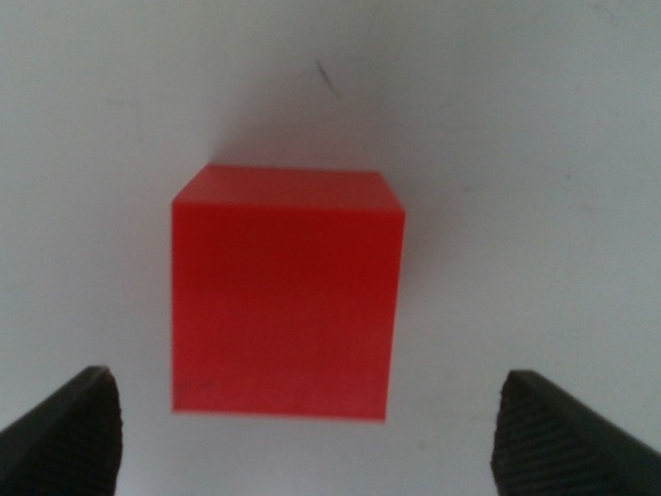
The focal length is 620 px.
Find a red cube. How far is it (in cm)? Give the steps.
Position in the image: (288, 233)
Edge pixels: (173, 286), (395, 297)
Size in pixels = √((395 − 173)² + (297 − 286)²) = 222 px
Physical size ≈ 5.0 cm
Depth = focal length × physical size ÷ size in pixels = 620 × 5.0 ÷ 222 = 14.0 cm
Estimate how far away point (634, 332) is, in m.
0.184
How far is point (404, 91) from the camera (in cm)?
16.8
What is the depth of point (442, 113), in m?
0.169
